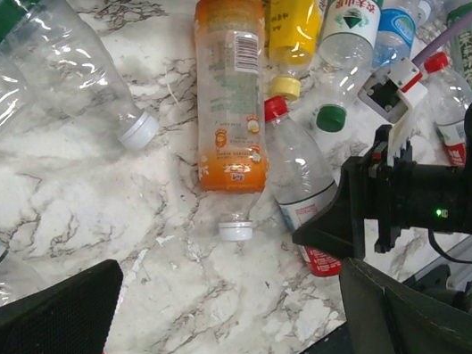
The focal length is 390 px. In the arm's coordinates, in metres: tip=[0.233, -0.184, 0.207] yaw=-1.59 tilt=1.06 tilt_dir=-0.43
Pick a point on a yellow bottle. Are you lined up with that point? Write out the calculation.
Yellow bottle: pixel (293, 21)
Spot straight below the gripper: (90, 253)
Error right in the image ≈ 0.180 m
Error up in the image ≈ 0.233 m
Image right, in the arm's axes = (cos(yaw), sin(yaw)) = (cos(-1.59), sin(-1.59)) = (-0.019, -1.000)
Image up, in the arm's axes = (-sin(yaw), cos(yaw)) = (1.000, -0.019)
Move = error right × image right + error up × image up = 0.180 × (-0.019, -1.000) + 0.233 × (1.000, -0.019) = (0.230, -0.184) m
New position = tip + move = (0.233, -0.184) + (0.230, -0.184) = (0.463, -0.368) m
Length of the move = √(0.230² + (-0.184)²) = 0.295 m
Lined up (within 0.02 m)? 0.295 ≥ 0.02, so no
